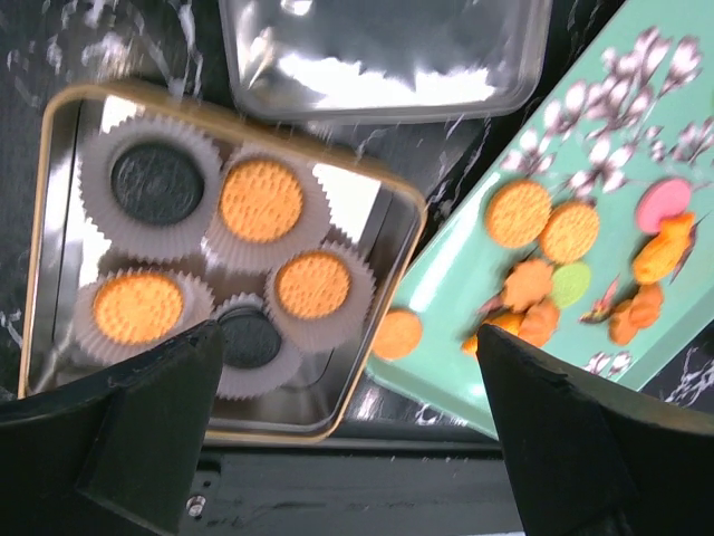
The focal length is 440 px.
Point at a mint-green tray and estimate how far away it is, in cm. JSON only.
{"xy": [626, 122], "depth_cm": 30.7}
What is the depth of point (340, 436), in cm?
39.3
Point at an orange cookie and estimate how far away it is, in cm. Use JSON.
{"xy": [519, 209], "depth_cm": 30.2}
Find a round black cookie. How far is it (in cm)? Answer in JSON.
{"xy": [157, 181], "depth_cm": 23.0}
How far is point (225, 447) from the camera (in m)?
0.353
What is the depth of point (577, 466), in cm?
8.1
